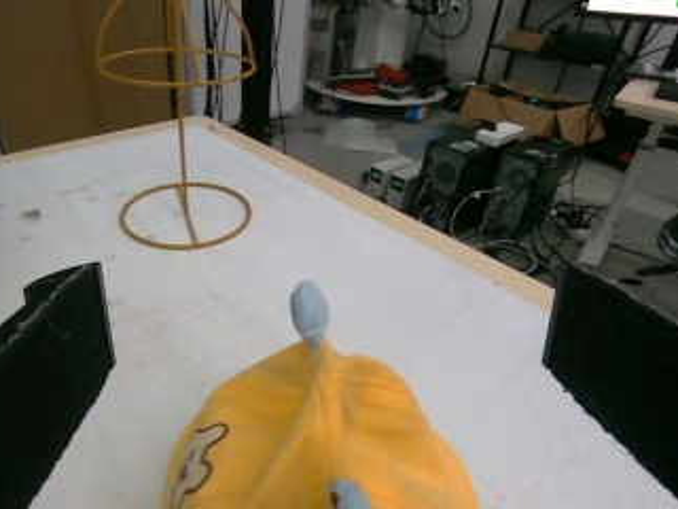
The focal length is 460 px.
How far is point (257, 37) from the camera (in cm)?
147.2
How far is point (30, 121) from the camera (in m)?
1.945
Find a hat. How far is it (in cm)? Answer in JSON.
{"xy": [310, 437], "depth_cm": 18.3}
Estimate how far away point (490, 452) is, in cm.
32.0
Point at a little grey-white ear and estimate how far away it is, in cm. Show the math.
Pixel: (310, 312)
Edges: (309, 281), (309, 340)
Size in the image = 340 - 281 = 59 px
Physical size: about 3.1 cm
Distance from the camera = focal length * physical size / size in the image = 460 * 3.1 / 59 = 24.2 cm
